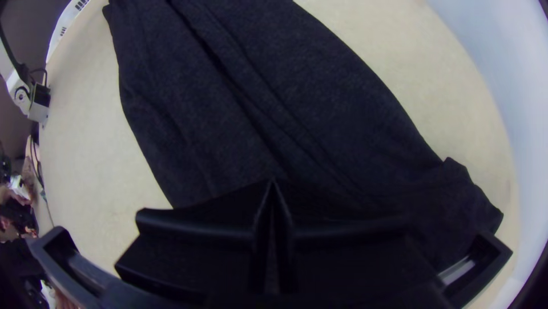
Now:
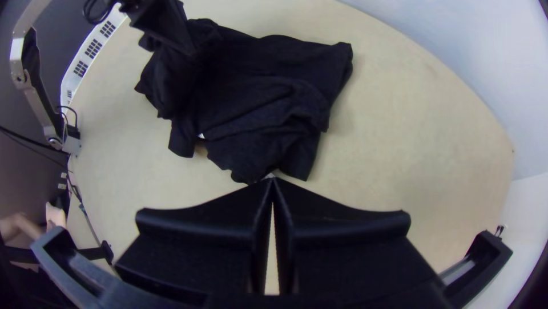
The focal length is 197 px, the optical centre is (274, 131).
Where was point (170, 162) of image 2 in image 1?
hidden
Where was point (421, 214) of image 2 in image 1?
out of view
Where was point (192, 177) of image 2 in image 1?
hidden
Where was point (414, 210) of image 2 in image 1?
out of view
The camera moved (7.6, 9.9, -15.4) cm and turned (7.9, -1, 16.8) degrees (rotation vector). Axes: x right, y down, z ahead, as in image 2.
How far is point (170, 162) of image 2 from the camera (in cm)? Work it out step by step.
Match in image 1: hidden, so can't triangulate
Estimated depth ≈ 28.3 cm
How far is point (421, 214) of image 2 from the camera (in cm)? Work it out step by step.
Match in image 1: out of view, so can't triangulate
Estimated depth ≈ 19.7 cm
